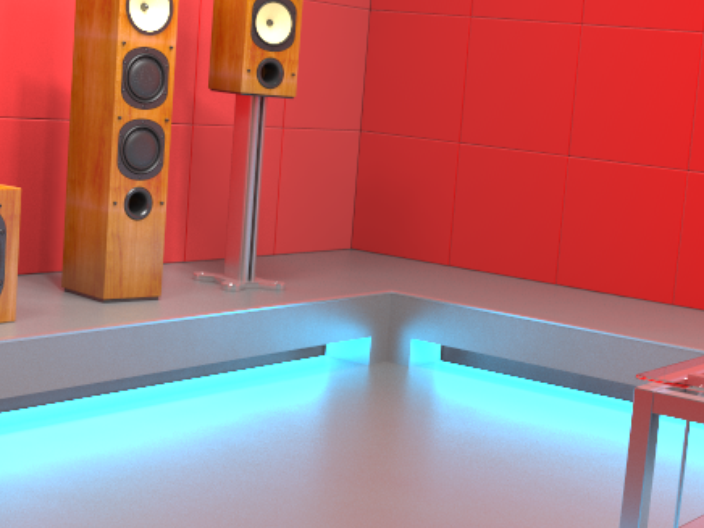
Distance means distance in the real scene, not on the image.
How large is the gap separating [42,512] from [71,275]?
55.2 inches

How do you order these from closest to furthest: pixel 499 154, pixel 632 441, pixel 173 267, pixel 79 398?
pixel 632 441, pixel 79 398, pixel 173 267, pixel 499 154

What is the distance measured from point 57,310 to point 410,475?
1.18 meters

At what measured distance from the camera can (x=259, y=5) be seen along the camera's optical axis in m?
4.65

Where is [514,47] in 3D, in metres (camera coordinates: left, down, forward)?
(-0.63, -0.84, 5.57)

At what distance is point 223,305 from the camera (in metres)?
4.45

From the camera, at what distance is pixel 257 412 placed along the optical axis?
164 inches

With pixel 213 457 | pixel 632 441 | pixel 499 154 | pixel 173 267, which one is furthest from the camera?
pixel 499 154

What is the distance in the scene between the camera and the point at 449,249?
581 centimetres

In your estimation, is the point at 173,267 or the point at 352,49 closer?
the point at 173,267

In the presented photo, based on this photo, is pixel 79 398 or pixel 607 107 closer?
pixel 79 398

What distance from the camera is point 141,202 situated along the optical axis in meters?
4.39

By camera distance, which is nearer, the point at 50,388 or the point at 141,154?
the point at 50,388

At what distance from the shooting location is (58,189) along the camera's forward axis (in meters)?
4.80

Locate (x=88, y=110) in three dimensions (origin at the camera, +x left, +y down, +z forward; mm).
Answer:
(774, -452, 4346)

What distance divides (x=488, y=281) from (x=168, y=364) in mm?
1668

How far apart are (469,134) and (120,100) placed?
1.85 metres

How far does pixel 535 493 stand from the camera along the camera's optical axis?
354 centimetres

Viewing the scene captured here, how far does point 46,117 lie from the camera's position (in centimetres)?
472

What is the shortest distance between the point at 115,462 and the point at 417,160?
262 centimetres

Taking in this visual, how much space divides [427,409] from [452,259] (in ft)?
4.99

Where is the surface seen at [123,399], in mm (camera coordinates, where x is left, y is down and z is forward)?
(654, 392, 4208)

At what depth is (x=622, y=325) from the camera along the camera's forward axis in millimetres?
4669
